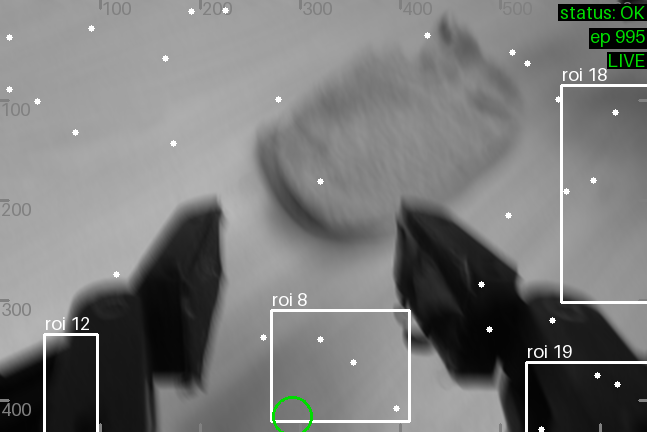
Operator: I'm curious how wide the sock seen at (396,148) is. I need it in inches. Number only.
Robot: 3.0
